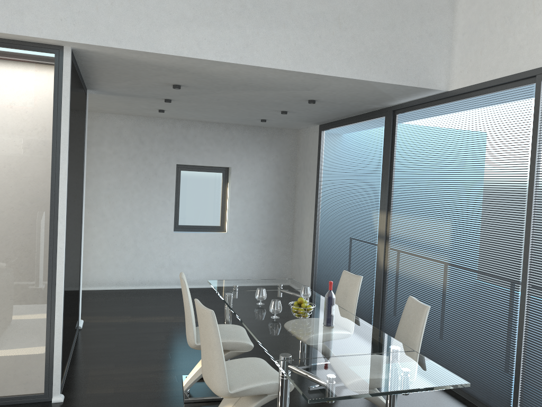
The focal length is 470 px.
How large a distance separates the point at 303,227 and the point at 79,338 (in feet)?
12.7

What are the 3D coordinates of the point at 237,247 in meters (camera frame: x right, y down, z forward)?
(-0.56, 0.74, 7.88)

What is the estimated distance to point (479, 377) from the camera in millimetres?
3890

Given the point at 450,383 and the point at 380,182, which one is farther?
the point at 380,182

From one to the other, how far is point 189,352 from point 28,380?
1.60m

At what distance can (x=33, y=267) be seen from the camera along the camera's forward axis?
3.53 metres

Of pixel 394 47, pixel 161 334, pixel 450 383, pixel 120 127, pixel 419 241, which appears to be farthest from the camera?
pixel 120 127

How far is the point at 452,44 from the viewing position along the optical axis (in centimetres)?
435

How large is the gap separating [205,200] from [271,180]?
1.16 meters

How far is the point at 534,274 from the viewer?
3.41 m

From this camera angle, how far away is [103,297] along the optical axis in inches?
267

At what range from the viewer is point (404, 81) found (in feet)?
13.9

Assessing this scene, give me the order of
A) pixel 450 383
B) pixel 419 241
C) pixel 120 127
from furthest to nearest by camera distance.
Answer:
pixel 120 127 > pixel 419 241 > pixel 450 383

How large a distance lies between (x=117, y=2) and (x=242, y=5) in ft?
3.12

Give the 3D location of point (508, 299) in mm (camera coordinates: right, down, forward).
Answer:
(1833, 736, 3617)

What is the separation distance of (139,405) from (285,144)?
17.2ft

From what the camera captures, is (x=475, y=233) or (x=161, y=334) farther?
(x=161, y=334)

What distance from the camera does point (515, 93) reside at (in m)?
3.67

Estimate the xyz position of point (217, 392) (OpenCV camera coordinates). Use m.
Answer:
(-0.33, 1.18, 2.93)

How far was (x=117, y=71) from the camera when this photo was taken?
13.9 feet

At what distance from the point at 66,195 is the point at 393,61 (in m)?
2.97

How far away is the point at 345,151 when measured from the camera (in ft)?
20.9

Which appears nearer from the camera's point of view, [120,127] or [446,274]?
[446,274]
